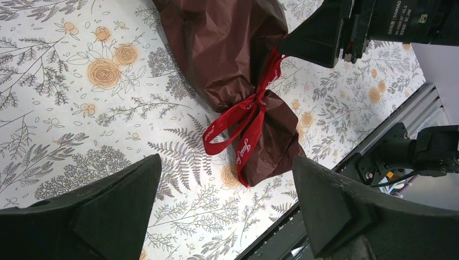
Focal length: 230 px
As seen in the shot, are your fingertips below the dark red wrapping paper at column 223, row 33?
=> yes
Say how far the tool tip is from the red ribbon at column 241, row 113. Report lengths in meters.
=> 0.202
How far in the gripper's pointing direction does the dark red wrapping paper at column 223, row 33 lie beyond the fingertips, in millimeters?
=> 218
